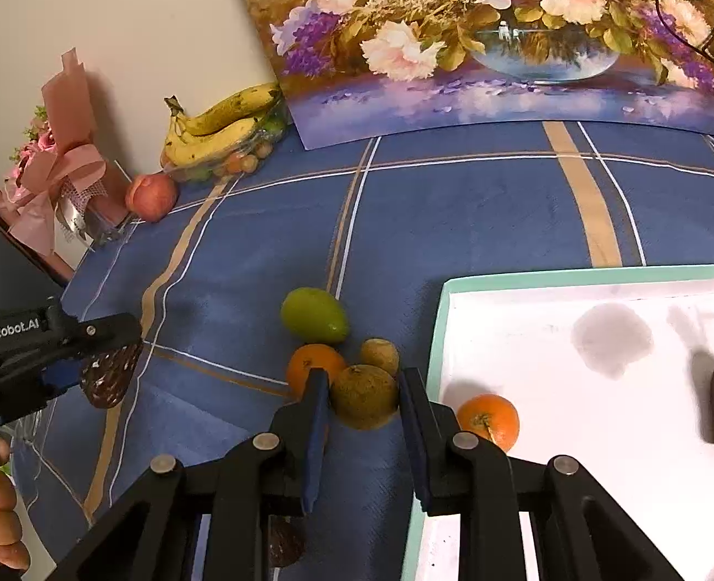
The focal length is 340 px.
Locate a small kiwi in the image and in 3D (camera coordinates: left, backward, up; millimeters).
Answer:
(380, 355), at (-14, -202, -39)

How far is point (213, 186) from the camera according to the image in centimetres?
44.9

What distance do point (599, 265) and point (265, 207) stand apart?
12.88 inches

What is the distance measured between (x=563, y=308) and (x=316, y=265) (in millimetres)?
195

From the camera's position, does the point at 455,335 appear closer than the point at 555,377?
No

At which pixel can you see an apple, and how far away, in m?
(151, 196), 0.432 m

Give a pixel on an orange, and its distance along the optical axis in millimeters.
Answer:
(488, 419), 145 millimeters

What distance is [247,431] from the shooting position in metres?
0.220

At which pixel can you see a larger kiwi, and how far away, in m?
[363, 396], 0.115 m

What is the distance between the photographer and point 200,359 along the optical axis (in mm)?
272

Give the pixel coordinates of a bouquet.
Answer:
(60, 171)

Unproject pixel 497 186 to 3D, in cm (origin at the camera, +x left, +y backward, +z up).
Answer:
(-12.0, -26.1, 8.8)

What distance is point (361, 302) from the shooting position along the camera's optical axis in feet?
0.810

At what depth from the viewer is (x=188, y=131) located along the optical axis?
43.3 centimetres

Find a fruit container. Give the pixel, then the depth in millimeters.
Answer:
[230,166], 432 millimeters

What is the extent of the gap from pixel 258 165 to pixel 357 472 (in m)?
0.394

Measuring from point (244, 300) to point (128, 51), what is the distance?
0.515 m

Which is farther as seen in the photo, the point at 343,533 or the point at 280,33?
the point at 280,33

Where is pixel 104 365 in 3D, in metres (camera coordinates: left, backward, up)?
(0.143, -0.147, -0.042)

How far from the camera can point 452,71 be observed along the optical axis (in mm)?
290

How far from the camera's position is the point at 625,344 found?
0.523 ft

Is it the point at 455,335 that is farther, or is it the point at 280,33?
the point at 280,33

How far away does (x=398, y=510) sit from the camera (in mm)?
161
